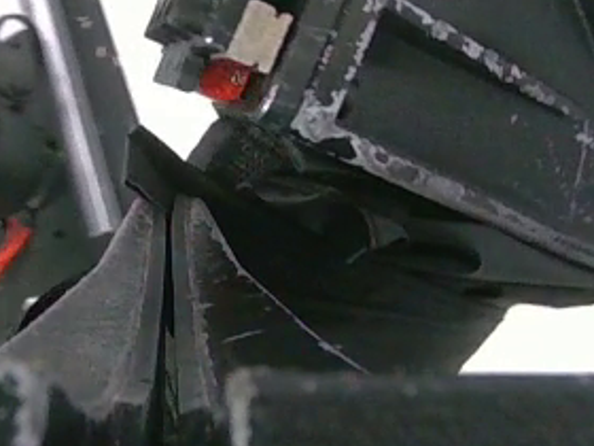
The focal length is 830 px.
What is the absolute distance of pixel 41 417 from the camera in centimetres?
3.7

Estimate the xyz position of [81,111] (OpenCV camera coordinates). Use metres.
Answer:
(-0.132, -0.068, 0.496)

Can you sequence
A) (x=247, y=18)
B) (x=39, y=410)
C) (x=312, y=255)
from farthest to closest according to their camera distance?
(x=312, y=255)
(x=247, y=18)
(x=39, y=410)

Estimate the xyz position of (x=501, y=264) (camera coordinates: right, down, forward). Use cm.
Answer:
(3.6, 0.7, 15.5)

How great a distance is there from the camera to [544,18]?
14.5 centimetres

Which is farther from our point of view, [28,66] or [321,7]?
[28,66]

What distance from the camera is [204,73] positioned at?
0.13 metres

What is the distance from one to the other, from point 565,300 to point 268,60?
0.273 ft

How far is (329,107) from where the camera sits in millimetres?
120

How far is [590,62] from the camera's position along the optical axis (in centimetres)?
15.0

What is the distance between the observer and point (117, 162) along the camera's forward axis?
0.48m

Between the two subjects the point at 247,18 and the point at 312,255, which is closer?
the point at 247,18

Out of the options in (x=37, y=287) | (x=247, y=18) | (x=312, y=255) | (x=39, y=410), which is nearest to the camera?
(x=39, y=410)

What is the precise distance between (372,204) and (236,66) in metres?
0.04

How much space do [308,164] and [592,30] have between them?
5.5 cm

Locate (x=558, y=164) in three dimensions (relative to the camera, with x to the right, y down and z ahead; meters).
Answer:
(0.045, -0.011, 0.150)

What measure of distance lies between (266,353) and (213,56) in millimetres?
54

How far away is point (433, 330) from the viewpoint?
0.17 m

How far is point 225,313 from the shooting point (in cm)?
9.5

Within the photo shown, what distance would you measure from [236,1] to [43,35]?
449 millimetres

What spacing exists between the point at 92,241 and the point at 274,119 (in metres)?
0.36

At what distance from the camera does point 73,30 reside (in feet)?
1.73
